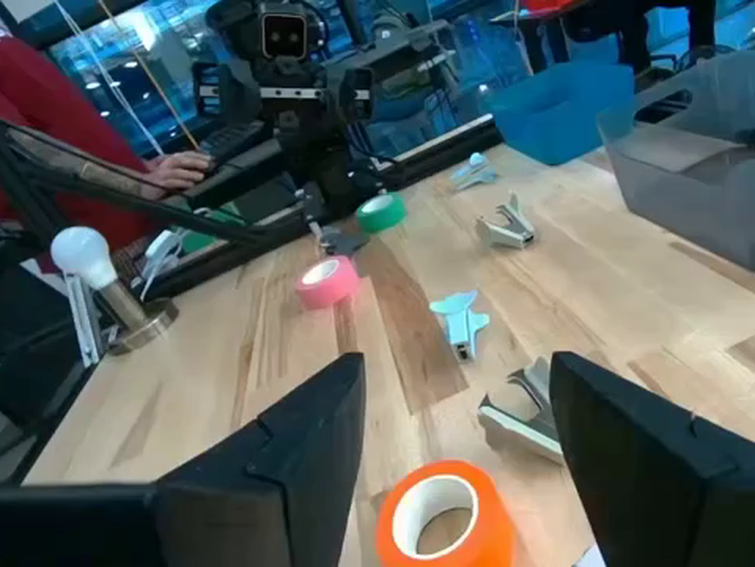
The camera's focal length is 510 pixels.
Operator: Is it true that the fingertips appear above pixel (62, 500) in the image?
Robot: yes
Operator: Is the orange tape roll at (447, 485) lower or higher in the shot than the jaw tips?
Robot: lower
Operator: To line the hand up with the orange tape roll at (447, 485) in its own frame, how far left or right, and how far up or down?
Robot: right by 0.004 metres, then down by 0.125 metres
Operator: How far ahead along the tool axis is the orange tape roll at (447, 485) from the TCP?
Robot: 0.107 metres
